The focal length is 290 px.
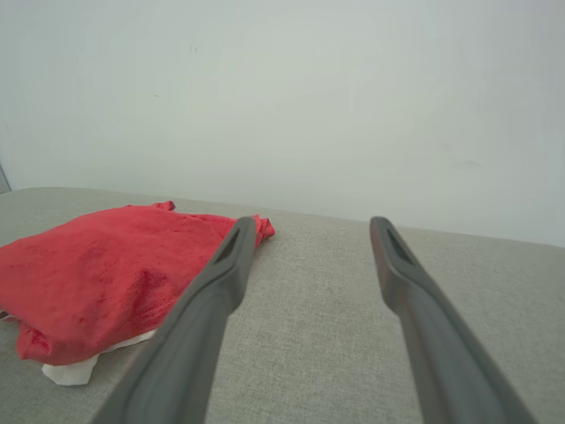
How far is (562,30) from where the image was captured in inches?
14.98

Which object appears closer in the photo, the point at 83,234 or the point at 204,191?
the point at 83,234

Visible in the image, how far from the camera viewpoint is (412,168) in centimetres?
53.6

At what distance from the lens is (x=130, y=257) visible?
248mm

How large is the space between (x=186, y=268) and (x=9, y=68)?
83.2 centimetres

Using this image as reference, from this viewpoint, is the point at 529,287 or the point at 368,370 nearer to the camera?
the point at 368,370

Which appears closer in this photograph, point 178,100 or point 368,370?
point 368,370

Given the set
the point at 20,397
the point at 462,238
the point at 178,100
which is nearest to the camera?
the point at 20,397

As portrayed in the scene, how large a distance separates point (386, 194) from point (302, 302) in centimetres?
37.3

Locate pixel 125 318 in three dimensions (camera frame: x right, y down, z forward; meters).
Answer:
(-0.121, 0.082, 0.231)

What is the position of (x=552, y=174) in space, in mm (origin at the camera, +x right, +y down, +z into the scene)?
(491, -69, 464)

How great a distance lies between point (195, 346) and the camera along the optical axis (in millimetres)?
68

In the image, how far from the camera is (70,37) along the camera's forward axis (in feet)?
2.077

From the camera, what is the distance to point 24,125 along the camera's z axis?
79.0 cm

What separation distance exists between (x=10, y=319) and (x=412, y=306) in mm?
349

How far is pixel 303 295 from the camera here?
0.288 metres

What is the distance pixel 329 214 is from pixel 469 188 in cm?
28.3

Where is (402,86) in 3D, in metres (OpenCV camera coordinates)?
(0.211, -0.222, 0.482)

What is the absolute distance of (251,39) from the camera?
1.720 ft

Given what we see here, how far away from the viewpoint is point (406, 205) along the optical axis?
57.0cm

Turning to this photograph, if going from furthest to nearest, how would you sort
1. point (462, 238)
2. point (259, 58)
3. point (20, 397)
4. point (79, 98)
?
point (79, 98) > point (259, 58) > point (462, 238) > point (20, 397)

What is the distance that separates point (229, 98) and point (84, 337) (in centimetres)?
49.1

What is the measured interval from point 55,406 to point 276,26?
0.570 metres
